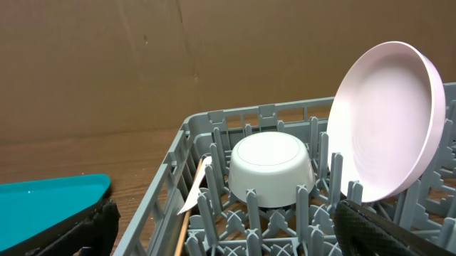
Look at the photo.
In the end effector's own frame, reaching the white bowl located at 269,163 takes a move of 0.050 m to the right, 0.081 m down and 0.160 m forward.
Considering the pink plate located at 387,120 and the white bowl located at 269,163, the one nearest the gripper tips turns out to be the white bowl.
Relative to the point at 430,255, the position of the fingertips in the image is higher.
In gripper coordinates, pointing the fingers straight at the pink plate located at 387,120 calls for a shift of 0.183 m to the right and 0.031 m down.
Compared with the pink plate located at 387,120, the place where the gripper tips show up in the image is lower.
